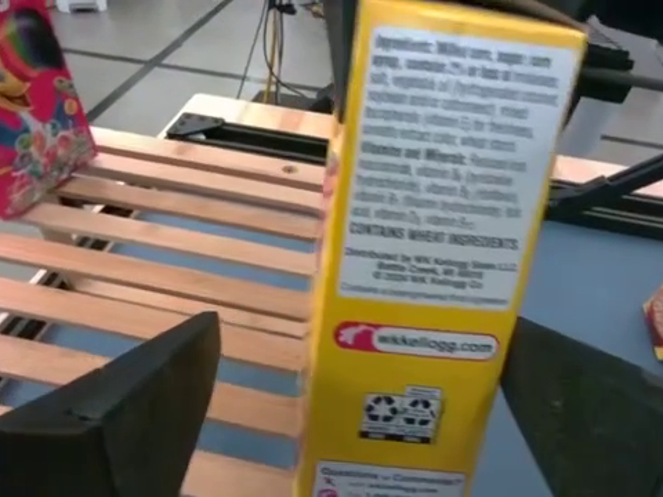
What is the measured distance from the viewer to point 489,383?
3.84 inches

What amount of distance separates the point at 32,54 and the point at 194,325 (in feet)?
0.651

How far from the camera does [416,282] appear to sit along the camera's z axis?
0.090 metres

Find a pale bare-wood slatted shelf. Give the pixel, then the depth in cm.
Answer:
[142, 267], 21.0 cm

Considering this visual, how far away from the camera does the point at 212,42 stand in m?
3.204

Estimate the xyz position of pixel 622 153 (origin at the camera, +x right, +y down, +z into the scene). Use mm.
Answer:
(1681, -548, 2633)

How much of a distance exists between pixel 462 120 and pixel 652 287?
21.21 inches

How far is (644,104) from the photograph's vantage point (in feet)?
10.625

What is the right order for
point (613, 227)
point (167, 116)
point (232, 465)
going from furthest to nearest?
point (167, 116) > point (613, 227) > point (232, 465)

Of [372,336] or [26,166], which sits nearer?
[372,336]

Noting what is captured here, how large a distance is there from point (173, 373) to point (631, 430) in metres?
0.073

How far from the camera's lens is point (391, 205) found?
0.085 metres

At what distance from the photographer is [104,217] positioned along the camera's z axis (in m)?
0.232

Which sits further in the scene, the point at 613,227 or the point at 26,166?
the point at 613,227

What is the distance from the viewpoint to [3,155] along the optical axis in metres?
0.207

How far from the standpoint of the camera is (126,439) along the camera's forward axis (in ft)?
0.210

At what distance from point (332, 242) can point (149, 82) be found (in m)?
2.953

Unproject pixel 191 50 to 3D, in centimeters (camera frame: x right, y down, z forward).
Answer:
(-96.4, -136.1, 303.7)
